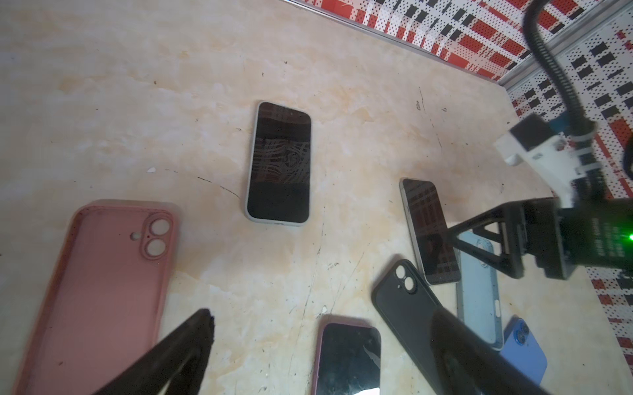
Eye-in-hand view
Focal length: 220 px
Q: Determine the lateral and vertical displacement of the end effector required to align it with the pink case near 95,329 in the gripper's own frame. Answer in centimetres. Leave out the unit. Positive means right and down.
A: (-17.1, 7.5)
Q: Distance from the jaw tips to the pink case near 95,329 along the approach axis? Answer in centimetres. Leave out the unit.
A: 5.0
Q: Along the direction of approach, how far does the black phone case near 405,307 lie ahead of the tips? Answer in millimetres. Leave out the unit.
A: 124
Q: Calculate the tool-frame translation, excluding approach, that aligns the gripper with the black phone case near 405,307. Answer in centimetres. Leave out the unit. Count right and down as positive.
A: (10.6, 15.1)
